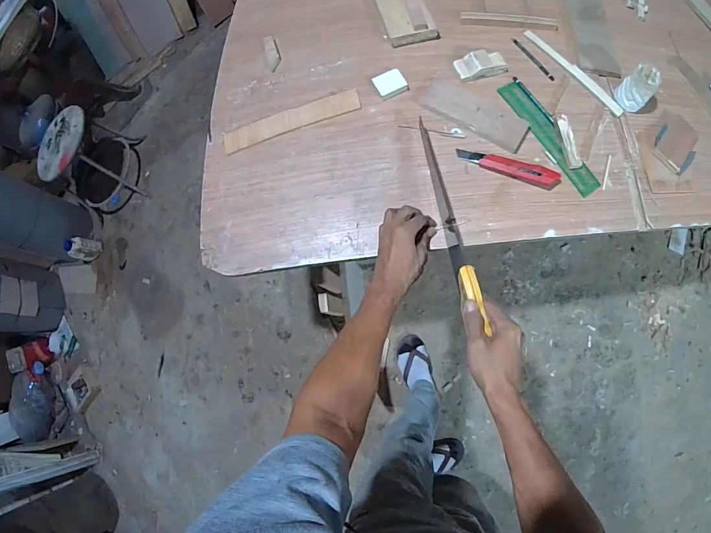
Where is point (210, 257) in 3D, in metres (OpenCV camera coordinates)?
(-0.262, -0.017, 0.680)

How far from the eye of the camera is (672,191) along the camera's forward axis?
562 millimetres

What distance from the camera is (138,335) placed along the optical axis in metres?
1.47

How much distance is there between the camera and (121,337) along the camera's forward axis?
1.48 metres

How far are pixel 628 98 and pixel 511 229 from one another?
35.4 cm

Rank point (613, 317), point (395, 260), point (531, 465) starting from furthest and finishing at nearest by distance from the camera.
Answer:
point (613, 317) → point (395, 260) → point (531, 465)

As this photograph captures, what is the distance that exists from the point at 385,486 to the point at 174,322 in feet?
3.80

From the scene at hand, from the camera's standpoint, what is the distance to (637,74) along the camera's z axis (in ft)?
1.70

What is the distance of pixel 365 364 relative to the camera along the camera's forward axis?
43.7cm

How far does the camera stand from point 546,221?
1.955 ft

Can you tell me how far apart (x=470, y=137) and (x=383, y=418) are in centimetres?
97.7

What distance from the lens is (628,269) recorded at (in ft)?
4.15

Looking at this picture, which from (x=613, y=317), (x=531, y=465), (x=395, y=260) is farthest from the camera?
(x=613, y=317)

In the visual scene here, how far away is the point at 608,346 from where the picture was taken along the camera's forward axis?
1213mm

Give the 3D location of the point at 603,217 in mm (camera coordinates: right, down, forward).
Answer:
(414, -88, 580)

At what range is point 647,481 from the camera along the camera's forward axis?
3.634 feet

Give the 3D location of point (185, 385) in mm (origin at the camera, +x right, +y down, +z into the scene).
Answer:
(-706, 446, 1445)

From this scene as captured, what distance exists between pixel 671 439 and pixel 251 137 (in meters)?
1.76

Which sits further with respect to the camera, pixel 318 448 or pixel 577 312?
pixel 577 312

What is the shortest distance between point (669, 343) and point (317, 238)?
4.590 ft

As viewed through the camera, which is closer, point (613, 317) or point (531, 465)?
point (531, 465)

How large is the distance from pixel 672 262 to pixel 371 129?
134.2 cm

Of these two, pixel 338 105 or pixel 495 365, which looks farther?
pixel 338 105
